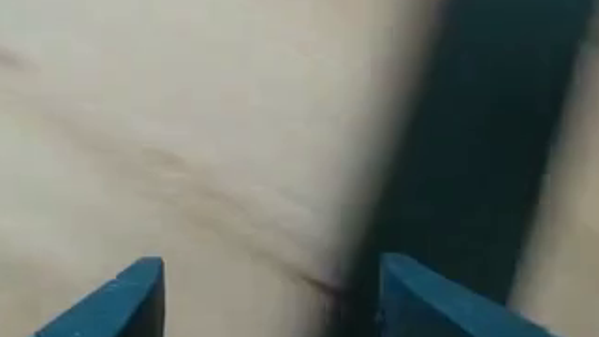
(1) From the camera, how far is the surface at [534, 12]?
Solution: Around 0.185 meters.
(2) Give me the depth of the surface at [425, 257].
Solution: Estimated at 0.176 meters.
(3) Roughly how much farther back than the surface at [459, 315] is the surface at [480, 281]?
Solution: Looks like 0.095 meters.
